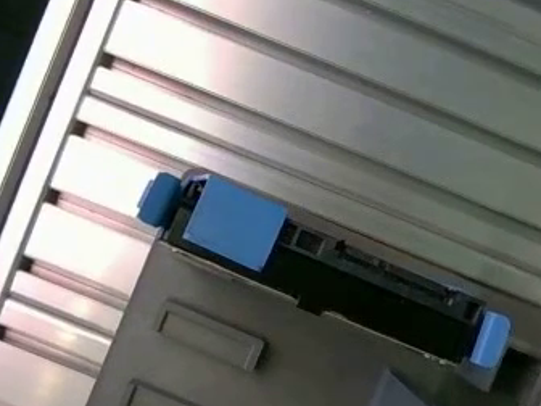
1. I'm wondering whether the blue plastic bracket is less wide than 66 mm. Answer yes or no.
yes
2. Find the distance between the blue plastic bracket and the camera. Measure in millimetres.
roughly 186 mm
